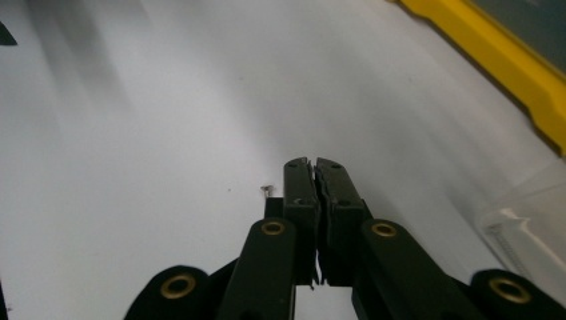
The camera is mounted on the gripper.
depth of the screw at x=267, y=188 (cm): 16
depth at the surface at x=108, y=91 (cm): 20
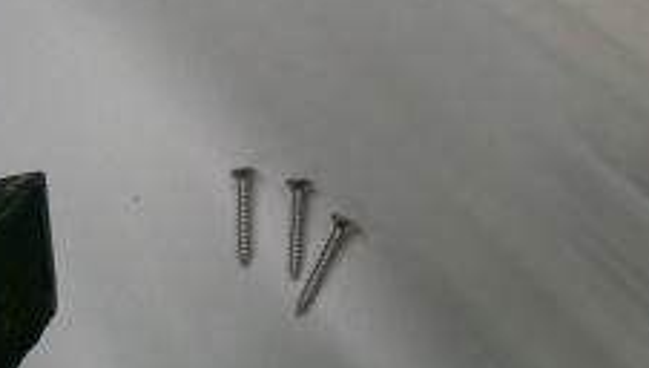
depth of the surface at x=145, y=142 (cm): 17
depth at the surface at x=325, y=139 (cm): 17
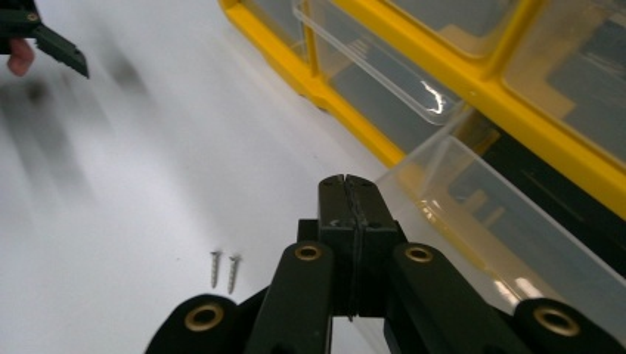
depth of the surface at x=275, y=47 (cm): 27
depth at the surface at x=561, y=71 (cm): 10
